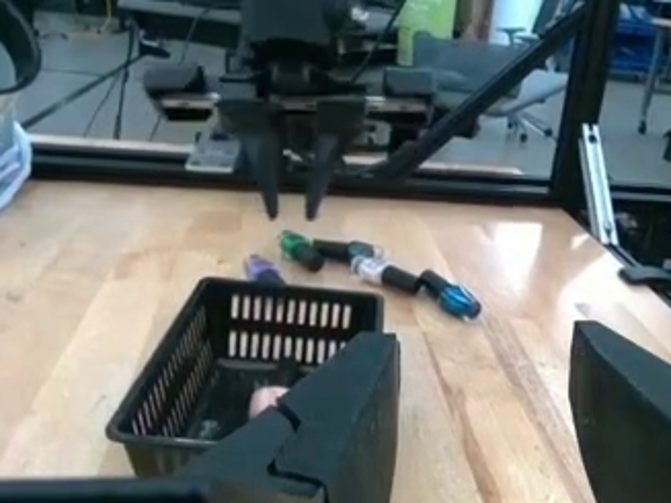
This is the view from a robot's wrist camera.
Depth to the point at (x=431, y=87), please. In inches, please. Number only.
16.0

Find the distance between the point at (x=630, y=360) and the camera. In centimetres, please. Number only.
8.4

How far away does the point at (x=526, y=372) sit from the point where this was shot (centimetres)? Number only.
44.8

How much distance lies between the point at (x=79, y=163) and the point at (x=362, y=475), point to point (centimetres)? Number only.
73.7

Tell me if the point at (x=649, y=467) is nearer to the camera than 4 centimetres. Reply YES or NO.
NO

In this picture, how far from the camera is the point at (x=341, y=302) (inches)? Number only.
17.2

